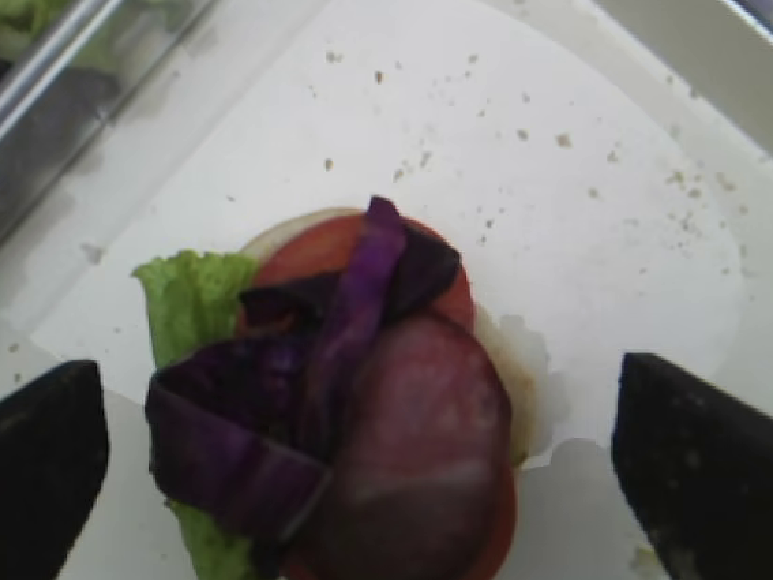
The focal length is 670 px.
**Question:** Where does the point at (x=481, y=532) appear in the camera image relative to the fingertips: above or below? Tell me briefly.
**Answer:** In the camera image, the point at (x=481, y=532) is below the fingertips.

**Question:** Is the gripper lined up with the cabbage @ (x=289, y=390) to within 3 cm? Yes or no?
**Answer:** Yes

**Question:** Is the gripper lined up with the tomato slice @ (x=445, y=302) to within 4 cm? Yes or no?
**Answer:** Yes

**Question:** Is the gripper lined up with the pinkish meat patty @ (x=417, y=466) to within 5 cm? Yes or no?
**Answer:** Yes

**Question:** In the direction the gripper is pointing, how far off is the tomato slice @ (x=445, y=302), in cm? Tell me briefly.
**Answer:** Looks like 3.6 cm.

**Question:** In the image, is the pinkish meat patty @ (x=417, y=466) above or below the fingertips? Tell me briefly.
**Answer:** In the image, the pinkish meat patty @ (x=417, y=466) is below the fingertips.

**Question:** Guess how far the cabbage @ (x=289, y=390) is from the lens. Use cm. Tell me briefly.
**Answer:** 13.4 cm.

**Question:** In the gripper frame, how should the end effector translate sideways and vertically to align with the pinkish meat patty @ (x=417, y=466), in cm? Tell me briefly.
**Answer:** Move 1.2 cm right and 2.4 cm down.

